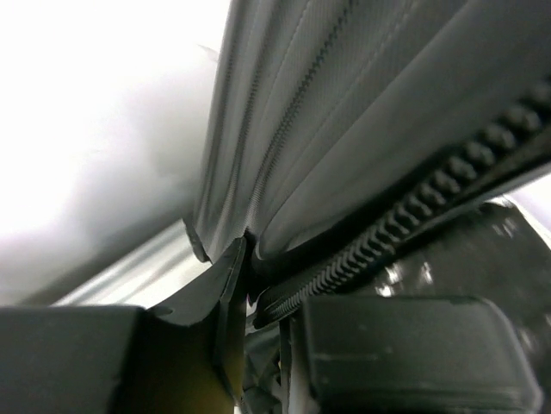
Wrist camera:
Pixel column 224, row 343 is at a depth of 7.7 centimetres.
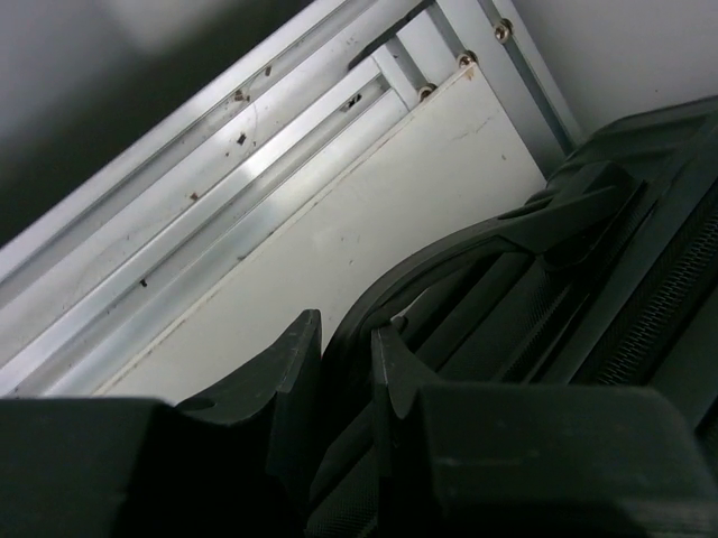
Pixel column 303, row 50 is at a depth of 19.9 centimetres.
